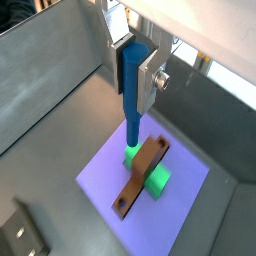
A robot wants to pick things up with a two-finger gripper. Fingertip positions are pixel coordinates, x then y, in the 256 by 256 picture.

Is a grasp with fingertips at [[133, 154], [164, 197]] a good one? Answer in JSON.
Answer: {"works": true}

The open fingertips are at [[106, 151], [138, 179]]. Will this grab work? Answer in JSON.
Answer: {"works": false, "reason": "finger_hits_object"}

